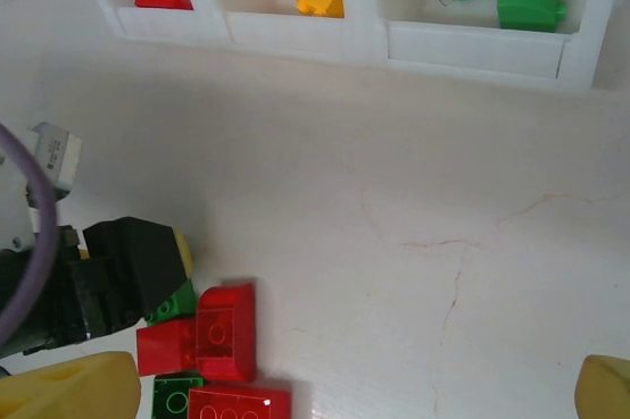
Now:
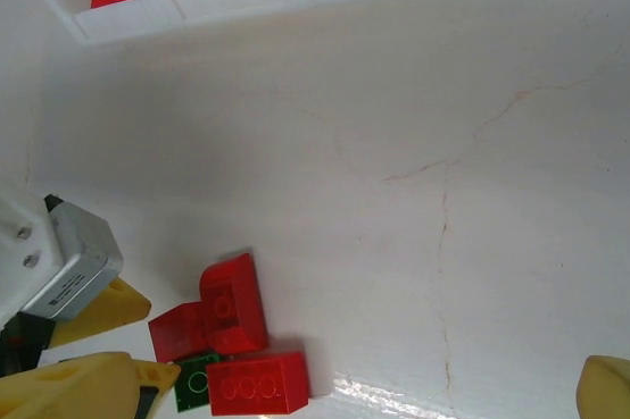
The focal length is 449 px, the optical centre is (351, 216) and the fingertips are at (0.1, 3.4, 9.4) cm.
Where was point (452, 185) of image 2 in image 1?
[467, 264]
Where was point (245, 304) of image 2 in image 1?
[241, 335]
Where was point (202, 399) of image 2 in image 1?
out of view
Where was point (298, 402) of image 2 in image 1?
out of view
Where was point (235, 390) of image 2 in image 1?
out of view
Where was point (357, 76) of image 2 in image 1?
[394, 140]
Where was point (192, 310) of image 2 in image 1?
[185, 329]
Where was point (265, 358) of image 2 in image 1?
[252, 393]
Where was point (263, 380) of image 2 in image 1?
[247, 415]
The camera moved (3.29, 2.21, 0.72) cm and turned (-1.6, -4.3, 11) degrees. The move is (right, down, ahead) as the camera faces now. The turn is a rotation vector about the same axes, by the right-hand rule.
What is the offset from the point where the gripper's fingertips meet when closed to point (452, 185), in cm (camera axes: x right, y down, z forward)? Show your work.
In image 1: (467, 264)
Lens distortion: small
Corrected for the turn = (467, 264) rotated by (1.6, 4.3, -11) degrees = (509, 226)
Shift in x = 509 - 452 = 57 px
Pixels from centre = 509 - 351 = 158 px
Depth = (focal length * move right - pixels from centre * move ahead) / shift = (449 * 3.29 - 158 * 0.72) / 57 = (1477.21 - 113.76) / 57 = 1363.45 / 57 = 23.9 cm
Right of the camera = (x - centre x) * depth / focal length = (452 - 351) * 23.9 / 449 = 5.4 cm
Down from the camera = (y - centre y) * depth / focal length = (185 - 216) * 23.9 / 449 = -1.7 cm
From the fingertips = (right, down, depth) - fingertips = (5.4, -1.7, 23.9) - (0.1, 3.4, 9.4) = (5.3, -5.1, 14.5) cm
Between the fingers? no
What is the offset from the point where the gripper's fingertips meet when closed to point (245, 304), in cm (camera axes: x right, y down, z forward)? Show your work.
In image 1: (241, 335)
Lens distortion: small
Corrected for the turn = (241, 335) rotated by (1.6, 4.3, -11) degrees = (299, 335)
Shift in x = 299 - 245 = 54 px
Pixels from centre = 299 - 351 = -52 px
Depth = (focal length * move right - pixels from centre * move ahead) / shift = (449 * 3.29 - (-52) * 0.72) / 54 = (1477.21 - (-37.44)) / 54 = 1514.65 / 54 = 28.0 cm
Right of the camera = (x - centre x) * depth / focal length = (245 - 351) * 28.0 / 449 = -6.6 cm
Down from the camera = (y - centre y) * depth / focal length = (304 - 216) * 28.0 / 449 = 5.5 cm
From the fingertips = (right, down, depth) - fingertips = (-6.6, 5.5, 28.0) - (0.1, 3.4, 9.4) = (-6.7, 2.1, 18.6) cm
Between the fingers? no
